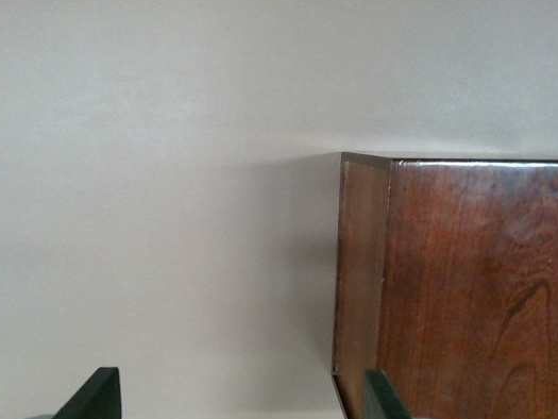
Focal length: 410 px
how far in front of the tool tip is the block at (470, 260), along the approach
About 22.7 centimeters along the axis.
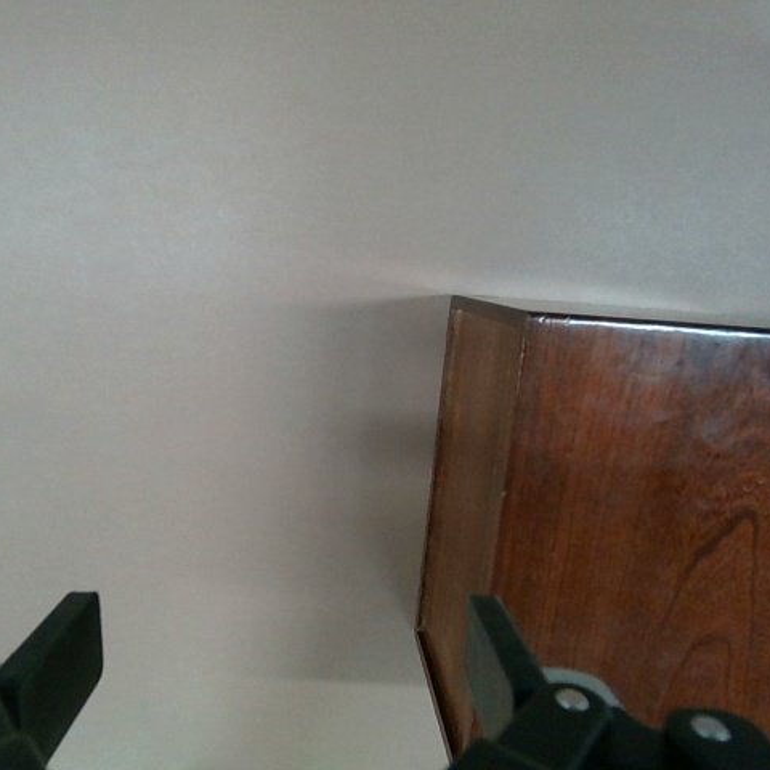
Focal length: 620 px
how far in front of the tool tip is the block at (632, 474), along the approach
About 22.3 centimeters along the axis.
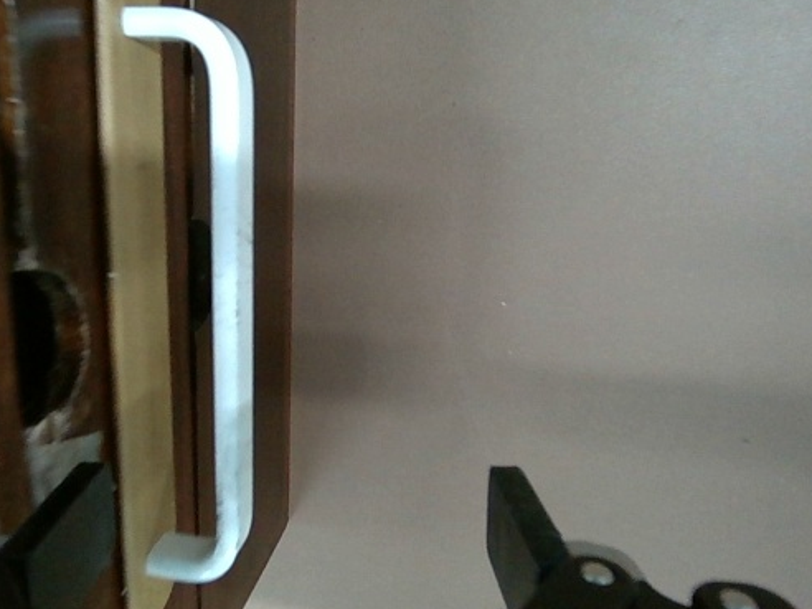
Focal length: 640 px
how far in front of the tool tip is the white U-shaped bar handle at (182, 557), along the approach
About 2.7 centimeters along the axis.
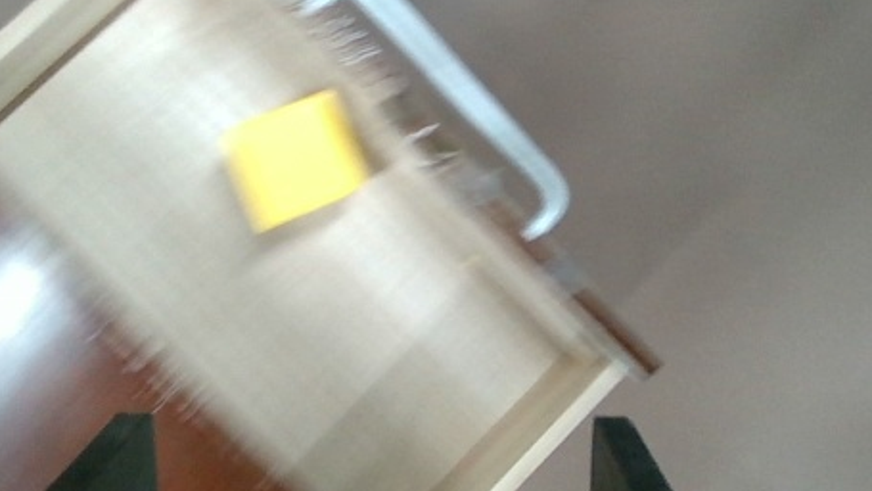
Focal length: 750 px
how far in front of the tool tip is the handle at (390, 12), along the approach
About 36.6 centimeters along the axis.
